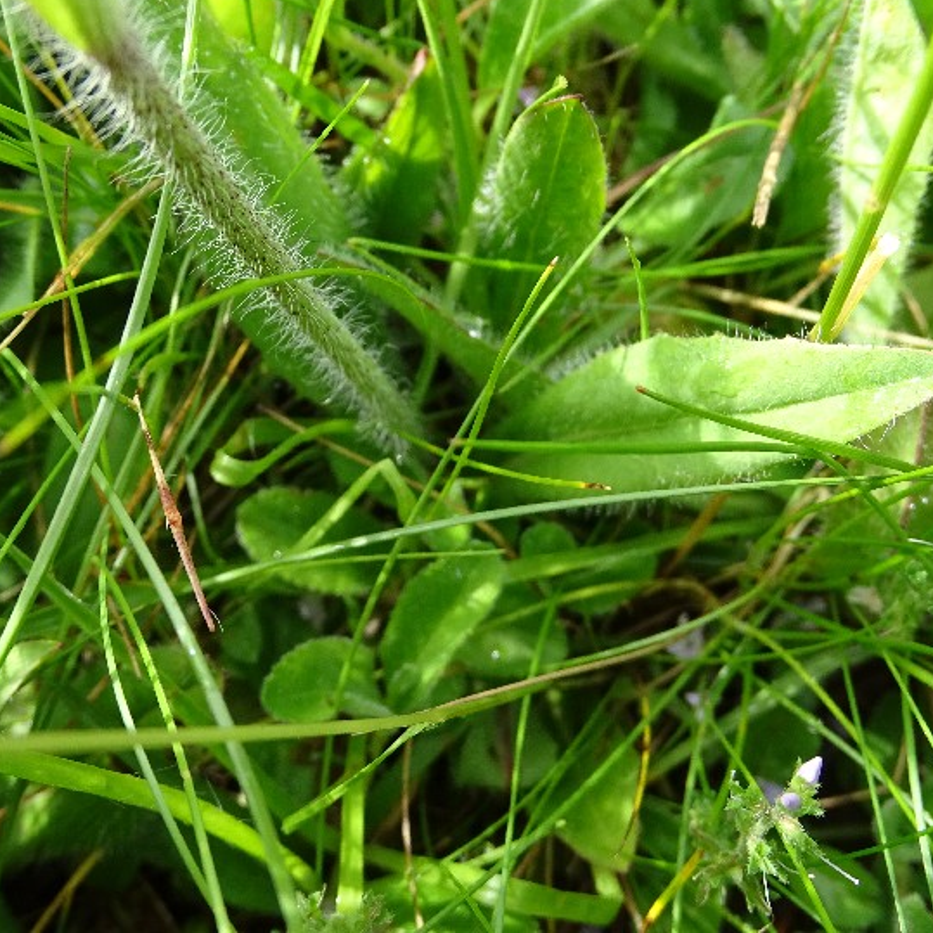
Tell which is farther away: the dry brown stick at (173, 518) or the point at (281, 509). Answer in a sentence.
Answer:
Out of the dry brown stick at (173, 518) and the point at (281, 509), the one further from the camera is the point at (281, 509).
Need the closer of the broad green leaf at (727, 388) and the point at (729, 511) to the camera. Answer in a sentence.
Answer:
Of the point at (729, 511) and the broad green leaf at (727, 388), the one nearer the lens is the broad green leaf at (727, 388).
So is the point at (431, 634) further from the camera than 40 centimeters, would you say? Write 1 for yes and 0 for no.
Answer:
0
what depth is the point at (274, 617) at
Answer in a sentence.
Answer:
The camera is separated from the point at (274, 617) by 21.8 centimeters.
